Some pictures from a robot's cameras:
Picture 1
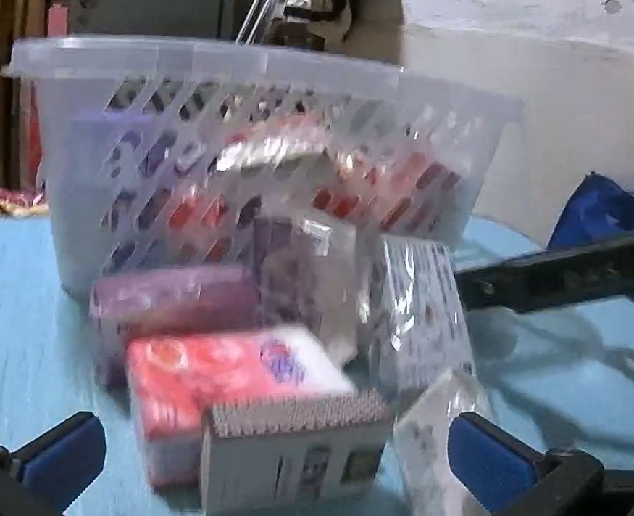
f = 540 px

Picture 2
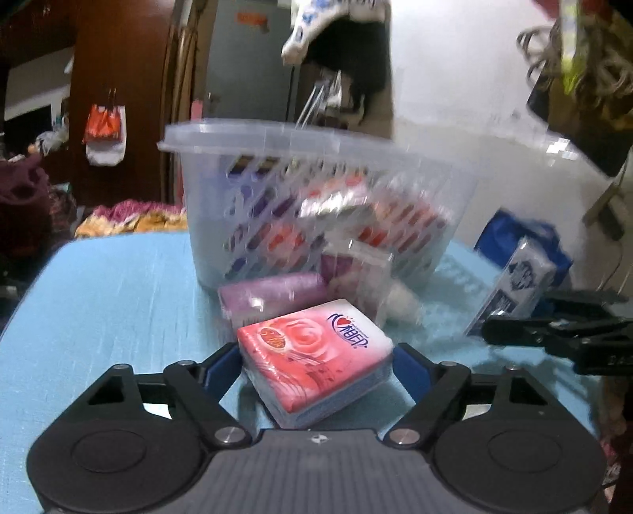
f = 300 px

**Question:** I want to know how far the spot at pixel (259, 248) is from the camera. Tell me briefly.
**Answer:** 21.9 cm, roughly.

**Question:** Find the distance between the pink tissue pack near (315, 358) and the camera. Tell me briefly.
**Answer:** 13.0 cm or so.

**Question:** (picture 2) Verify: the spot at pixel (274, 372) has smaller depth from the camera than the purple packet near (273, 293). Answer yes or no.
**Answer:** Yes.

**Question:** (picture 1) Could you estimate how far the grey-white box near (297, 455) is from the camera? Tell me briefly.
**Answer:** About 15.1 cm from the camera.

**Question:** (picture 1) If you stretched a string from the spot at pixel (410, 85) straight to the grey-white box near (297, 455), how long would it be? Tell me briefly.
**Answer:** Roughly 18.2 cm.

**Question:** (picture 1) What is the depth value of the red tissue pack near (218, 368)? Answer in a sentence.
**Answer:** The depth is 18.3 cm.

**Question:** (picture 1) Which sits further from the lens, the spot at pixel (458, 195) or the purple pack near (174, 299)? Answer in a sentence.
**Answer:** The spot at pixel (458, 195) is more distant.

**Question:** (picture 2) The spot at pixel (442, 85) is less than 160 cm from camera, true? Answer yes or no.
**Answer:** Yes.

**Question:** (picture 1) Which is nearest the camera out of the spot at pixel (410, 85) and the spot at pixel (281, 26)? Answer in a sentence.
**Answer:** That's the spot at pixel (410, 85).

